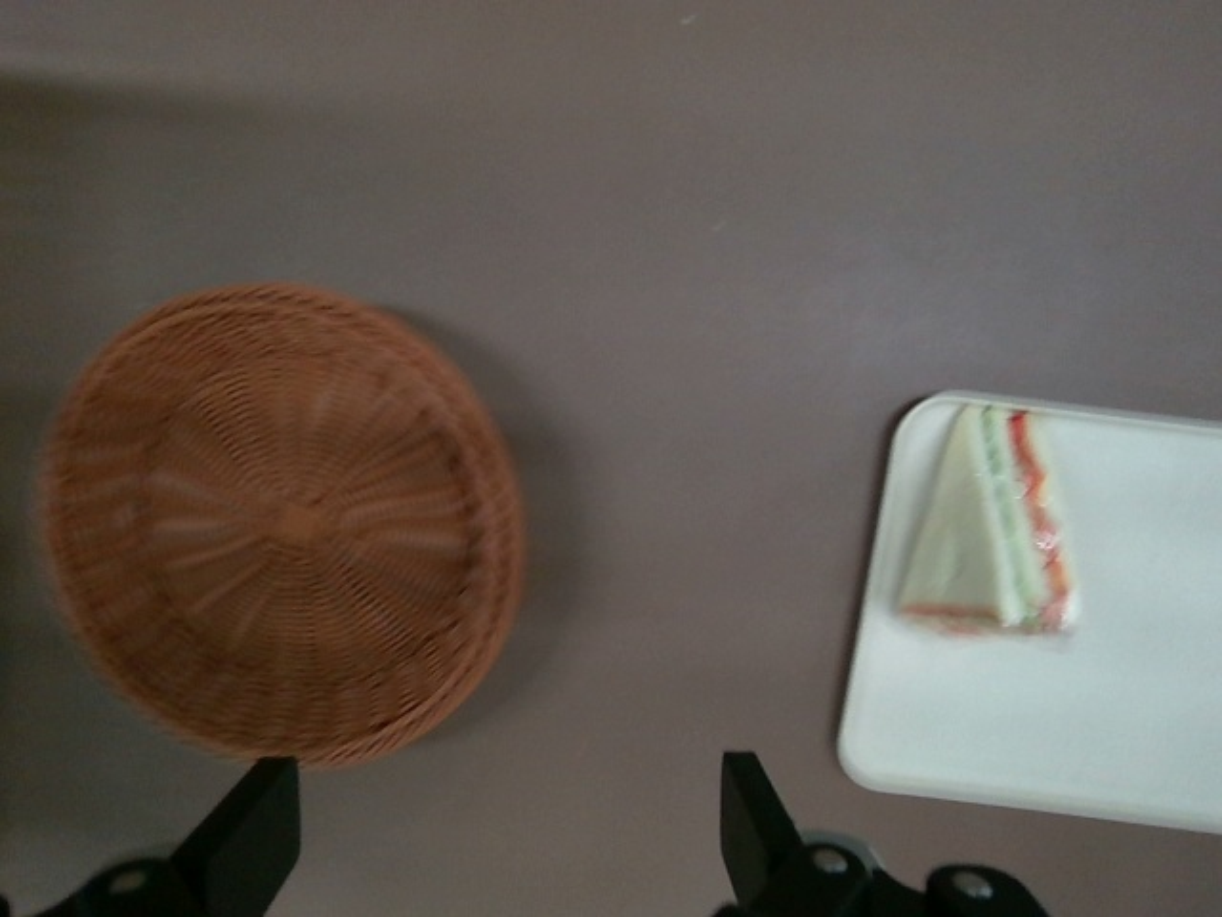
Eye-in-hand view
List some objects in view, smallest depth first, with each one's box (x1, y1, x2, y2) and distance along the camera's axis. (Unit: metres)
1. sandwich: [899, 405, 1079, 632], 0.404 m
2. brown wicker basket: [42, 285, 525, 766], 0.471 m
3. white tray: [838, 394, 1222, 833], 0.486 m

